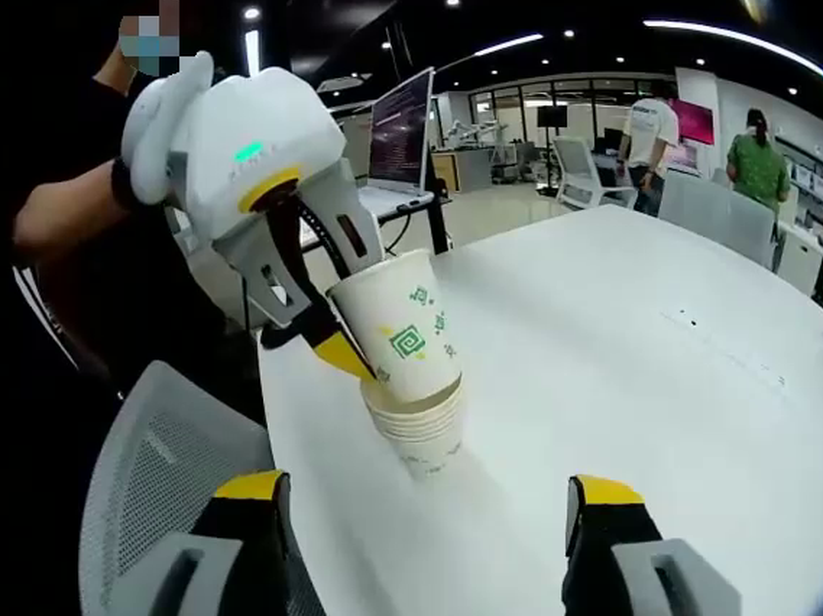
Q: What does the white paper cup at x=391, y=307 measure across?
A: 5.5cm
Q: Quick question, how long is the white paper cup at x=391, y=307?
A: 8.4cm
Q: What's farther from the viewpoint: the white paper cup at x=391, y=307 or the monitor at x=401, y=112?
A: the monitor
